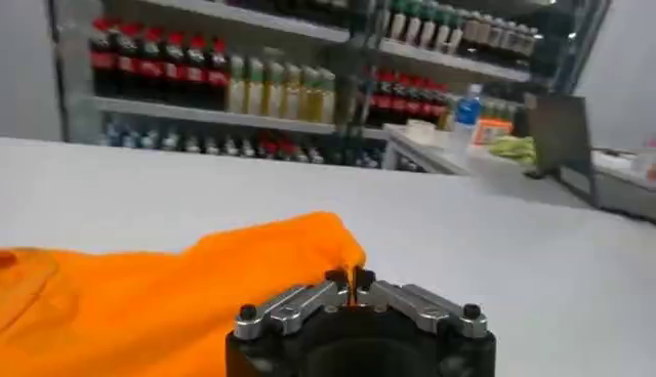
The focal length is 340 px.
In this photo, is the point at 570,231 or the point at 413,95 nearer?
the point at 570,231

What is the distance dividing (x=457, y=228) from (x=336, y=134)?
0.957 metres

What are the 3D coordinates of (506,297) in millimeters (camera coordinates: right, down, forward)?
(192, 113, 363)

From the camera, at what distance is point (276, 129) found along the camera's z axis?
1.516 metres

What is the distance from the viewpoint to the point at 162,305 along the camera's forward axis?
0.251m

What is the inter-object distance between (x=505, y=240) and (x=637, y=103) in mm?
3213

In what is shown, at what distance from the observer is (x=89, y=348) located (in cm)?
21.1

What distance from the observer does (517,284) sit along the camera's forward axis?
391 mm

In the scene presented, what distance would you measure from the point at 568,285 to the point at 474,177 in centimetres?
42.2

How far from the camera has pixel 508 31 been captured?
5.044 feet

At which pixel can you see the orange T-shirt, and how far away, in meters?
[154,297], 0.258 meters

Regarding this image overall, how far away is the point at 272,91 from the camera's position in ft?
4.229

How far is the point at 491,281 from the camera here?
38.8 centimetres

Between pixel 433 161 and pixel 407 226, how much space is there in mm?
607

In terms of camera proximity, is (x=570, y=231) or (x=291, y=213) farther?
(x=570, y=231)

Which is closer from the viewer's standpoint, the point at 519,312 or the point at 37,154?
the point at 519,312

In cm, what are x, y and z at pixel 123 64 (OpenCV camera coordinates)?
(-67.8, -42.5, 110.6)

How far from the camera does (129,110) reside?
1.137 meters
